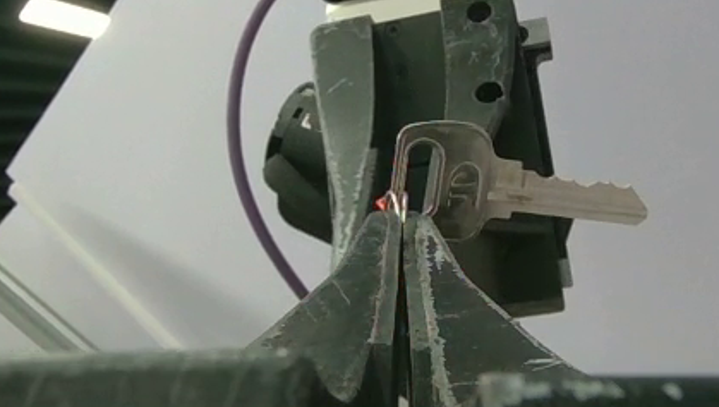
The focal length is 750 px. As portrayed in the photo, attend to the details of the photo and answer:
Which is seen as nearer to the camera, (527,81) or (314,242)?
(527,81)

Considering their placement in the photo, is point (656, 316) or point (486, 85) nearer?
point (486, 85)

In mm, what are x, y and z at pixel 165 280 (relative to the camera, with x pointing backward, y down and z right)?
(-924, 91, -231)

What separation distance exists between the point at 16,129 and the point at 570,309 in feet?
11.012

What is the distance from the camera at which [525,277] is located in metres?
0.218

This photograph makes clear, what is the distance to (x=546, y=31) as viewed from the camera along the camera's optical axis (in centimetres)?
24.8

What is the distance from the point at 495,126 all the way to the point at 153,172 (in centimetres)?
75.0

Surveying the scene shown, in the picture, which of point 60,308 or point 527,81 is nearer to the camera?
point 527,81

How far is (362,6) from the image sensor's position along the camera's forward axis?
0.890 feet

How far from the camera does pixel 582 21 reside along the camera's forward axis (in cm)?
73.5

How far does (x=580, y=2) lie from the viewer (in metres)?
0.725

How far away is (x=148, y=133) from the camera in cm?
89.7

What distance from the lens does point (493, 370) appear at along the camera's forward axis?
0.255 feet

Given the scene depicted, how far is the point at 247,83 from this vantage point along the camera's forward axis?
85.4cm

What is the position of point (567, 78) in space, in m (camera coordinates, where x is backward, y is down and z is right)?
(-0.741, -0.128, 0.212)

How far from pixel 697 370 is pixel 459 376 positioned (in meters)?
0.775

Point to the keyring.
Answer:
[400,169]

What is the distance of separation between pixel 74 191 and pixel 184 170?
0.520 feet
